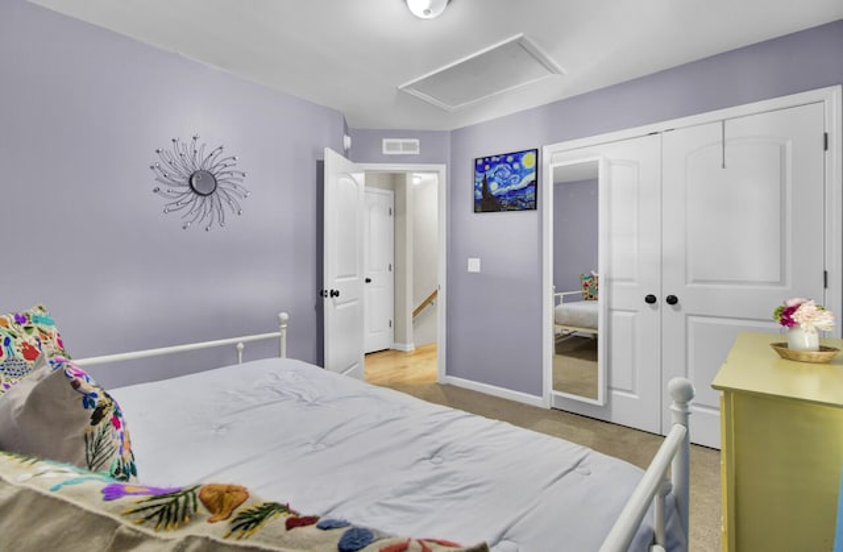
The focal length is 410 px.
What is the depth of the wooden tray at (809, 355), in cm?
151.3
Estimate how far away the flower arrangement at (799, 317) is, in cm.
158.0
